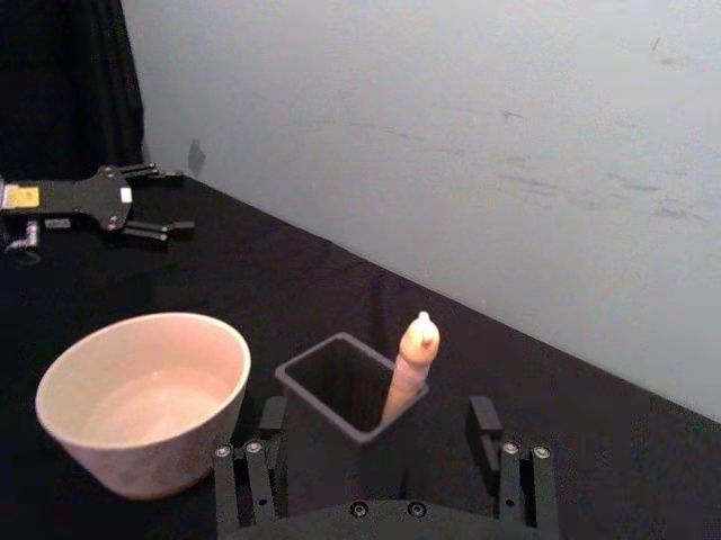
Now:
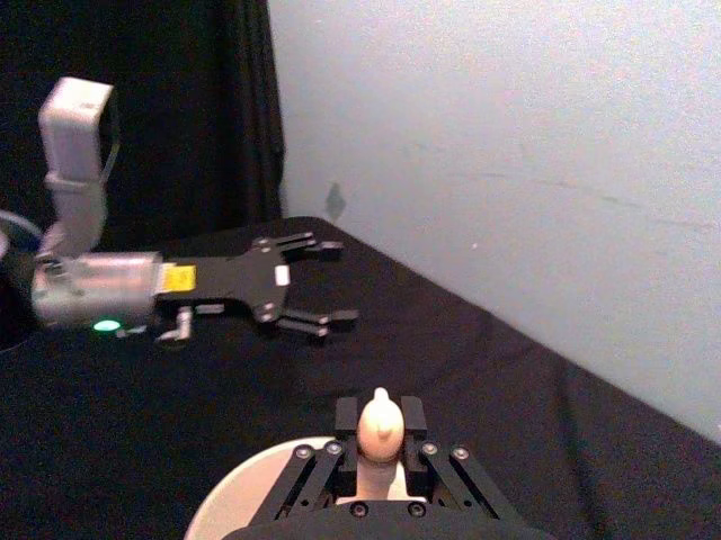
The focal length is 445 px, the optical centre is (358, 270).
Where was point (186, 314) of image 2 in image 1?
[34, 227]
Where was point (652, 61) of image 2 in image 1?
[417, 24]
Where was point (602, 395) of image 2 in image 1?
[406, 290]
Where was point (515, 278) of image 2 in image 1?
[345, 209]
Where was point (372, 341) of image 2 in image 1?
[224, 267]
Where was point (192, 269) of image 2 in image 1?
[36, 189]
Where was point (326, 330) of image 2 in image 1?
[167, 236]
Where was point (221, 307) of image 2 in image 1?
[68, 221]
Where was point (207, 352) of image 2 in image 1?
[64, 285]
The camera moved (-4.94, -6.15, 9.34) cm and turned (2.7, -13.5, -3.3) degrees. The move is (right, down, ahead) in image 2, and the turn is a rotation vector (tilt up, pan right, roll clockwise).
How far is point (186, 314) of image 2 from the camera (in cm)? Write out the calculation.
In image 1: (34, 227)
Lens distortion: small
Corrected for the turn = (34, 227) rotated by (-2.7, 13.5, 3.3) degrees = (176, 239)
Parallax in y = 239 - 314 = -75 px
Pixels from centre = 239 - 270 = -31 px
Depth = (focal length · move down - pixels from centre · move ahead) / parallax = (445 · (-6.15) - (-31) · 9.34) / (-75) = (-2736.75 - (-289.54)) / (-75) = -2447.21 / (-75) = 32.6 cm
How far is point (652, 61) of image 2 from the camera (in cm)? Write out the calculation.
In image 1: (417, 24)
Lens distortion: small
Corrected for the turn = (417, 24) rotated by (-2.7, 13.5, 3.3) degrees = (541, 43)
Parallax in x = 541 - 652 = -111 px
Pixels from centre = 541 - 358 = 183 px
Depth = (focal length · move right - pixels from centre · move ahead) / parallax = (445 · (-4.94) - 183 · 9.34) / (-111) = (-2198.3 - 1709.22) / (-111) = -3907.52 / (-111) = 35.2 cm
